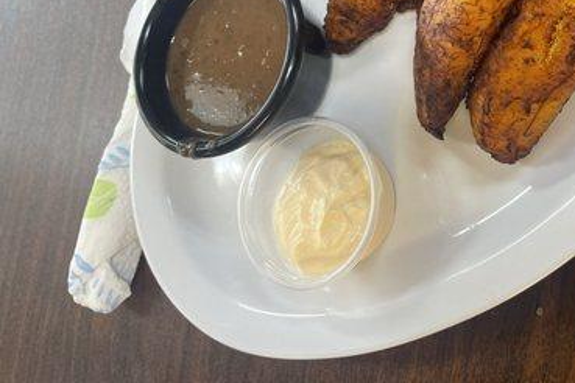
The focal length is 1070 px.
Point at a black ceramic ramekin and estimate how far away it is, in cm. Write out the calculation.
Pixel: (284, 92)
Opposite edges: (144, 119), (299, 2)
Apparent size = sqrt((299 - 144)^2 + (119 - 2)^2) = 194 px
Physical size ≈ 7.7 cm
Depth = focal length * physical size / apparent size = 1070 * 7.7 / 194 = 42.5 cm
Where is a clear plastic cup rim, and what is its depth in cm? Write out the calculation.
Pixel: (253, 184)
Opposite edges: (289, 287), (320, 117)
Apparent size = sqrt((320 - 289)^2 + (287 - 117)^2) = 173 px
Physical size ≈ 6.7 cm
Depth = focal length * physical size / apparent size = 1070 * 6.7 / 173 = 41.4 cm
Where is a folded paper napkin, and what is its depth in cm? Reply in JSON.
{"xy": [111, 181], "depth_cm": 46.6}
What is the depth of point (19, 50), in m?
0.54
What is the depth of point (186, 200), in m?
0.45
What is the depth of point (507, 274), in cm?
37.7
